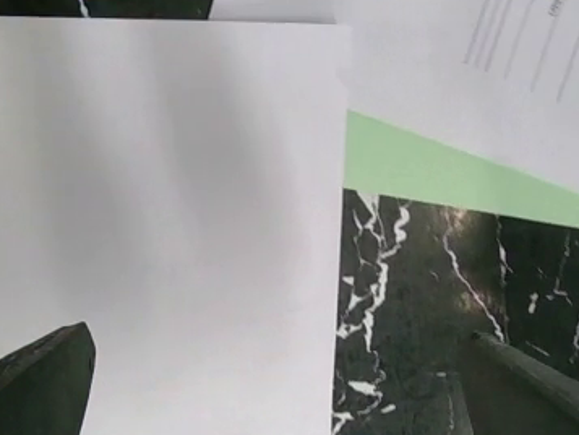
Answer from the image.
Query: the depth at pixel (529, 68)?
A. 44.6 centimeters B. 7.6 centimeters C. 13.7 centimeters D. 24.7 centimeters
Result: D
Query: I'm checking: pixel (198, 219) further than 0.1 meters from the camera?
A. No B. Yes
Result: B
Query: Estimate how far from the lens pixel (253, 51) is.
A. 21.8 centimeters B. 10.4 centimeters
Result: A
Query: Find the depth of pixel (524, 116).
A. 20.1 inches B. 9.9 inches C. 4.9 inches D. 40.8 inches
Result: B
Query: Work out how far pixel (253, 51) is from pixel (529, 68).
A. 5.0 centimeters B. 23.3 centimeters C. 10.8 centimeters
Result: C
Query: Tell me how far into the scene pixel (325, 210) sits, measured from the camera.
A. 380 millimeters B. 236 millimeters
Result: B
